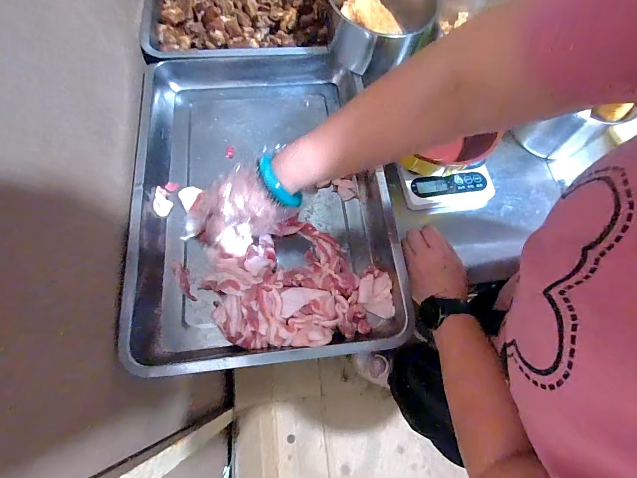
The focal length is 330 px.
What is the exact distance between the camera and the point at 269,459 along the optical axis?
3.492 feet

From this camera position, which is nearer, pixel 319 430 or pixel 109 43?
pixel 109 43

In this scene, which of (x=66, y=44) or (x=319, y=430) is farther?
(x=319, y=430)

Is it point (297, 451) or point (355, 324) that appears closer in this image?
point (355, 324)

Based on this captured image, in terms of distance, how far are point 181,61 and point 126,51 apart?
16.55 inches

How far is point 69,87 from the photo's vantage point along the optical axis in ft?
2.619

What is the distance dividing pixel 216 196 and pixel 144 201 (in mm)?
129

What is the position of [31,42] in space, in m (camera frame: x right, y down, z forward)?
(-0.635, -0.436, 0.731)

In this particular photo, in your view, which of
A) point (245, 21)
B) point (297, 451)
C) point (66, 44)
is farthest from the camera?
point (297, 451)

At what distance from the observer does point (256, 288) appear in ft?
1.332

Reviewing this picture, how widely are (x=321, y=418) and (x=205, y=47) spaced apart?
1.103 m

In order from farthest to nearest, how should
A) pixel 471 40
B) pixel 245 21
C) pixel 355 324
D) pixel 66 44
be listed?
pixel 66 44 → pixel 245 21 → pixel 355 324 → pixel 471 40

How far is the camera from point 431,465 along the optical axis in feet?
3.404

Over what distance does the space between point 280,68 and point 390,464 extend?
116.5 centimetres

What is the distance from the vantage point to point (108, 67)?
0.832 metres

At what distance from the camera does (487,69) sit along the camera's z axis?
0.264 m

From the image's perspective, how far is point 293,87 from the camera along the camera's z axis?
1.937 ft

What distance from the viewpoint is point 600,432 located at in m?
0.162

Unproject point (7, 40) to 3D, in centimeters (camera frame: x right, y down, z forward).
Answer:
(-66.3, -42.4, 70.4)

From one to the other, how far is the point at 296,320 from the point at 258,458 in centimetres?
91.7

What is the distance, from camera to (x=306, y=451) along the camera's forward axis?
111.1cm

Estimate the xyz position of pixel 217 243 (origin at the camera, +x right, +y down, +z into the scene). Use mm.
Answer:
(-129, 5, 421)

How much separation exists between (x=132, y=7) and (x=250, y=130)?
0.552 m
